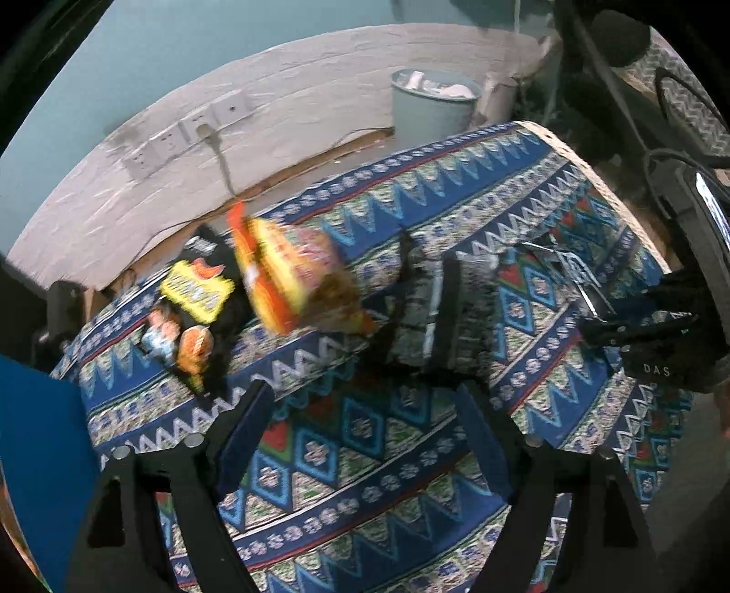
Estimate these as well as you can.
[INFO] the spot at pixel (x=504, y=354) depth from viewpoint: 7.3 inches.
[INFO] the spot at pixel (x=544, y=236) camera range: 8.6 inches.
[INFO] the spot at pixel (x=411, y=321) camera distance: 6.2 inches.
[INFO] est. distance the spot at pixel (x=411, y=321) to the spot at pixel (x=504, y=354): 3.3 inches.
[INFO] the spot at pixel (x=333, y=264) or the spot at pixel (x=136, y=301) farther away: The spot at pixel (x=136, y=301).
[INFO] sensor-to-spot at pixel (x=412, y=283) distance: 6.5 inches.
